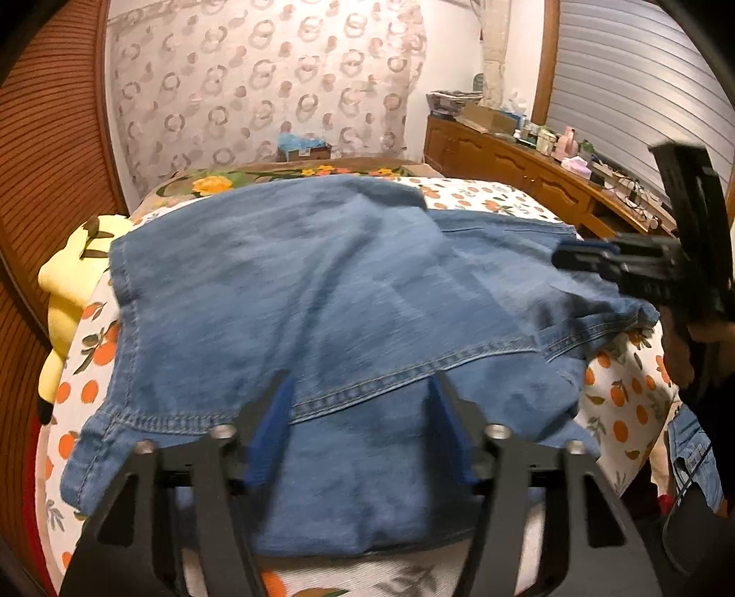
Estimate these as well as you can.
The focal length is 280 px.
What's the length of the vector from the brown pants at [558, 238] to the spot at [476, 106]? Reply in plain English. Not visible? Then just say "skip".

skip

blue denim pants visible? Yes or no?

Yes.

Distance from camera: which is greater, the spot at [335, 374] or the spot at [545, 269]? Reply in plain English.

Probably the spot at [545, 269].

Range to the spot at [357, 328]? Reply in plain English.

Looks like 0.152 meters.

